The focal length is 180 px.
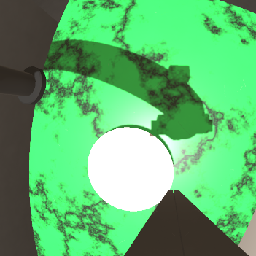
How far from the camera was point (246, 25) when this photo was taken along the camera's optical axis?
28.2 centimetres

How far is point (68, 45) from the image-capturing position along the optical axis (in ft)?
1.202

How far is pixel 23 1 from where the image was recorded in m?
0.439

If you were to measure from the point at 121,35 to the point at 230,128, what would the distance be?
0.973 feet

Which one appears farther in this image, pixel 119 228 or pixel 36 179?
pixel 36 179

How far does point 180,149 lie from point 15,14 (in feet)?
2.168

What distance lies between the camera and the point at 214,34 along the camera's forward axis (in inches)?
11.83

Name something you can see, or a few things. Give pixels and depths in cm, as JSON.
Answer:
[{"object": "plate", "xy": [130, 169], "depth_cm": 34.9}]

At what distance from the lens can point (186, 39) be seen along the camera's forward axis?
31.4 cm

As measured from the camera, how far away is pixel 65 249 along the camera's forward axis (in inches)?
16.20

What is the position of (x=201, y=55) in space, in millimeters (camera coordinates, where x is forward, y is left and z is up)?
(310, -141, 146)

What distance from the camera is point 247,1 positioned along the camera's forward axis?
3.041 ft

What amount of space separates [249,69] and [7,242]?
3.541ft

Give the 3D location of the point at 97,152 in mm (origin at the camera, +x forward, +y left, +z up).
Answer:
(345, 61, -48)

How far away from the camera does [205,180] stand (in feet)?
1.060

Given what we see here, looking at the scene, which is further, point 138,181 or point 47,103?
point 47,103

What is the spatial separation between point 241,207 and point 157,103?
0.985 ft
